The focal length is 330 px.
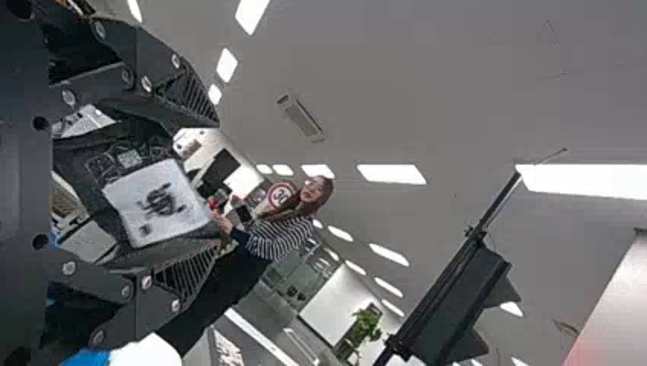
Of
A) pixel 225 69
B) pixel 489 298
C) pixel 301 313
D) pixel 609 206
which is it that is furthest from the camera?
pixel 301 313

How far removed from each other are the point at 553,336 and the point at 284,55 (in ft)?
15.49

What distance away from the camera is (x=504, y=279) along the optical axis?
1813mm

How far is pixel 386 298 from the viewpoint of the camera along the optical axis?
26.346ft

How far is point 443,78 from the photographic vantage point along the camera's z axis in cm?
243.1

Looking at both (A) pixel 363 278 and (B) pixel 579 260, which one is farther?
(A) pixel 363 278

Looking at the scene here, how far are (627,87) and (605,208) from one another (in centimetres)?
94.6

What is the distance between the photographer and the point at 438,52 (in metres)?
2.30

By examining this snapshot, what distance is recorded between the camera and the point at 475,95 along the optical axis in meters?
2.34

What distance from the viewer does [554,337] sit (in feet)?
13.39

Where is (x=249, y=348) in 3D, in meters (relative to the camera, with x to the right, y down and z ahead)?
(-0.999, 2.124, 4.188)

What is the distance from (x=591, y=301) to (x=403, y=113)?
96.30 inches

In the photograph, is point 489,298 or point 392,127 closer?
point 489,298

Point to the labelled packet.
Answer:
(164, 200)

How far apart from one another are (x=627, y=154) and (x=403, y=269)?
15.514ft

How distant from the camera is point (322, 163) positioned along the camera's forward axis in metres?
5.39

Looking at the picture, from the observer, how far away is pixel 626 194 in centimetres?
190.6

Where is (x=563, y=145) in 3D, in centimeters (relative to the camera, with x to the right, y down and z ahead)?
(152.5, -23.4, 212.5)
